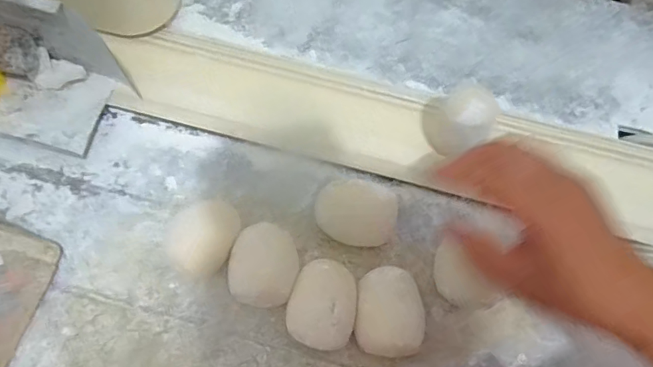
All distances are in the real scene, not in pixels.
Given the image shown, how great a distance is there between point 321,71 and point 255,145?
93mm

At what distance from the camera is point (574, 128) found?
436 millimetres

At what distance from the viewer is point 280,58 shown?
1.487 ft

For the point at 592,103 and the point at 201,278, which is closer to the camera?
the point at 201,278

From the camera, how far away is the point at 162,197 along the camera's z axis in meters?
0.414

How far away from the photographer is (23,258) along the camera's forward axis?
0.370 m

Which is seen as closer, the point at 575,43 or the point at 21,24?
the point at 21,24

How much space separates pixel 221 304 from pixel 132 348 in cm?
7.6

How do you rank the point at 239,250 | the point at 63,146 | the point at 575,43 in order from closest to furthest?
the point at 239,250 → the point at 63,146 → the point at 575,43

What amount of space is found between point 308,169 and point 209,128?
0.312 feet

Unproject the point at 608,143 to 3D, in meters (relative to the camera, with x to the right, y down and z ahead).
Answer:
(0.250, -0.035, 0.429)

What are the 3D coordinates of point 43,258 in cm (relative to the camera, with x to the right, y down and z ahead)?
(-22.1, 5.9, 38.0)

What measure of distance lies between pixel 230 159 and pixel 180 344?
15.7 centimetres

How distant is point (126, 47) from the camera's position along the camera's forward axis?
439 millimetres

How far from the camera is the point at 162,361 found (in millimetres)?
378

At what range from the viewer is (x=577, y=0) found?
0.479m

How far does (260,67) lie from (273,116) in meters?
0.051

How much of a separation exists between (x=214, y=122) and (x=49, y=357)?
0.228 m

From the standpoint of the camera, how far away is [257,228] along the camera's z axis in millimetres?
370

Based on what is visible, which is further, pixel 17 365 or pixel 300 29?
pixel 300 29

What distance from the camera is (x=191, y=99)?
0.436 metres

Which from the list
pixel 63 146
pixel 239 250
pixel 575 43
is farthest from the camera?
pixel 575 43

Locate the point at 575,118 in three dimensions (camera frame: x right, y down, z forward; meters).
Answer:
(0.227, -0.059, 0.441)
